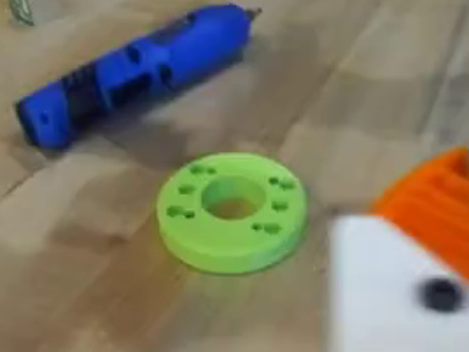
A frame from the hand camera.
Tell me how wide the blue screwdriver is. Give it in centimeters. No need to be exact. 5
